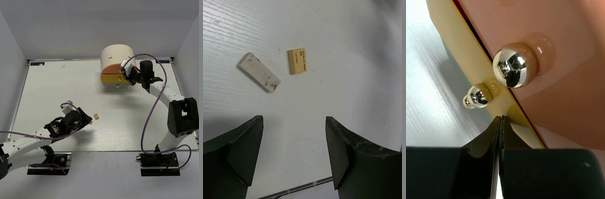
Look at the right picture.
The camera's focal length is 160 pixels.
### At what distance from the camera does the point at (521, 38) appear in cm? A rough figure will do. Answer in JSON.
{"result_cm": 8}

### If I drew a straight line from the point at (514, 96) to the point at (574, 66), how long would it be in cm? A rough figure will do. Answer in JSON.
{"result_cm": 6}

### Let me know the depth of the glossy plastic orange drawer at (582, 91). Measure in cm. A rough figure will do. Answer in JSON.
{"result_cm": 7}

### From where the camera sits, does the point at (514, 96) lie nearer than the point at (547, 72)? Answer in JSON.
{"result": false}

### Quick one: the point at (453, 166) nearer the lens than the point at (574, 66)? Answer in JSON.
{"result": true}

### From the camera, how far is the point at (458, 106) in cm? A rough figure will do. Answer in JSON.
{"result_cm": 27}

